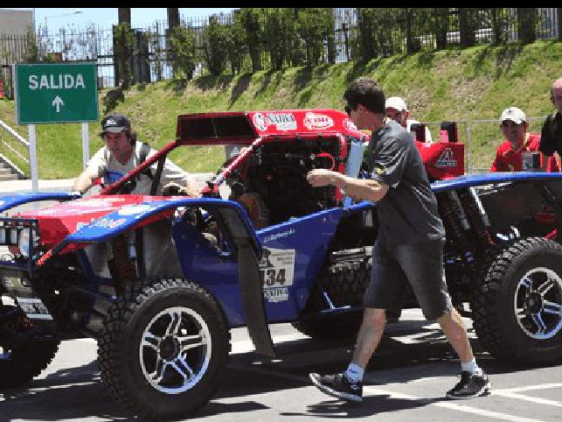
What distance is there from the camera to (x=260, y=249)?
798 cm

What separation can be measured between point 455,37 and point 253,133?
103 feet

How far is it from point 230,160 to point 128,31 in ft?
140

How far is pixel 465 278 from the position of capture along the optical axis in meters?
8.99

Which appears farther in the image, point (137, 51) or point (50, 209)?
point (137, 51)

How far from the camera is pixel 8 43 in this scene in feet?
160

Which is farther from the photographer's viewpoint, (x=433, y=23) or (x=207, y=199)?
(x=433, y=23)

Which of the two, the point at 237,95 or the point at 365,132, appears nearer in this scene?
the point at 365,132

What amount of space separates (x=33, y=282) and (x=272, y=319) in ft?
5.03

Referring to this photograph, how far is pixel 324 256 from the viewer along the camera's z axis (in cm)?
849

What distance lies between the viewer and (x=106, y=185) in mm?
9346

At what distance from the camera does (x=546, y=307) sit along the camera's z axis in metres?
8.71

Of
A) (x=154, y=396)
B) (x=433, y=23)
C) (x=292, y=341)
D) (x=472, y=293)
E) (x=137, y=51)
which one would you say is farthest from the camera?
(x=137, y=51)

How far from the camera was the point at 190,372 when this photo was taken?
294 inches

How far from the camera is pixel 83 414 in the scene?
7.64 meters

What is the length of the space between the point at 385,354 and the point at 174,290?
8.31 ft

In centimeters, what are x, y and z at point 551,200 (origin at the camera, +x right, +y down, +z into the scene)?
(192, -8, 948)

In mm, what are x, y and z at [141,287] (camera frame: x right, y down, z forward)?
(-772, 422, 7368)

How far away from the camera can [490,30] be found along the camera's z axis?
38.1 metres

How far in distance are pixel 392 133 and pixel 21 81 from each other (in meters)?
9.45

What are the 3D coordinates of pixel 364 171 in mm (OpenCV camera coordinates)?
(561, -269, 9048)

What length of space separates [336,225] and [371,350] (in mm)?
1075

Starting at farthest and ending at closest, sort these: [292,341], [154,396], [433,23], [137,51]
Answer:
[137,51], [433,23], [292,341], [154,396]
